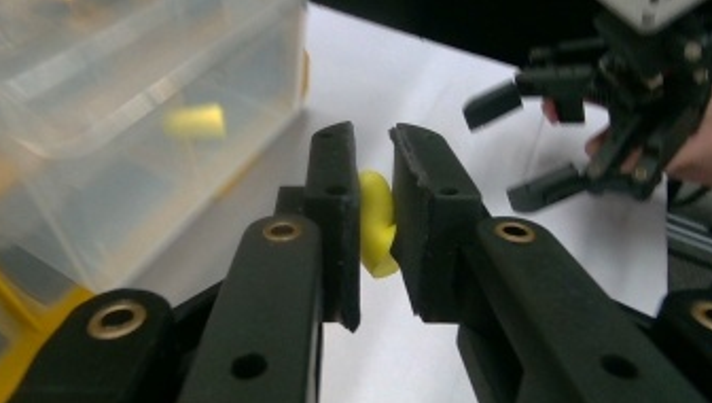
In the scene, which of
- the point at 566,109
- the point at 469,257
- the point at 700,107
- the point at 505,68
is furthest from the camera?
the point at 505,68

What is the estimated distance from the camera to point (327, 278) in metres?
0.09

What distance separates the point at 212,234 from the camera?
296mm

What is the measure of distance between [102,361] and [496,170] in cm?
35.2

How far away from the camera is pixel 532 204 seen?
27.0 cm

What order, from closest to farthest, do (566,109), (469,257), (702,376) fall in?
(702,376) → (469,257) → (566,109)

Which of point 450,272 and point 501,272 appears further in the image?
point 450,272

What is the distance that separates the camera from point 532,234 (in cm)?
8.0

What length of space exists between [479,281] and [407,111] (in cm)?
35.1

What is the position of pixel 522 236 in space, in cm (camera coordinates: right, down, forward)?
(2.9, 0.6, 8.1)

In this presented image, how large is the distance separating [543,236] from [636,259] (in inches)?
11.83

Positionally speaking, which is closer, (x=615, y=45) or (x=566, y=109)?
(x=615, y=45)

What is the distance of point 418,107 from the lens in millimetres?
422

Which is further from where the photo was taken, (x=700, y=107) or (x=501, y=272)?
(x=700, y=107)

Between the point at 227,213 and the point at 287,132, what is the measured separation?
0.315 ft

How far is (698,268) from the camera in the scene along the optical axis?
130.8 cm

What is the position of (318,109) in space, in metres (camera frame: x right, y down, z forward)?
(-0.033, -0.080, 0.400)

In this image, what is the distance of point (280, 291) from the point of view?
0.07 metres

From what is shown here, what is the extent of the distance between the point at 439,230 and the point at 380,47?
0.43 m

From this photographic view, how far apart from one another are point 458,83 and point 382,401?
1.059 feet

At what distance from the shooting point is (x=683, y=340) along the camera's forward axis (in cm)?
6.2

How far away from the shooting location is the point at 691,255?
1.32 m

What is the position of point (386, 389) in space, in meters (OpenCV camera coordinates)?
(0.016, 0.099, 0.243)
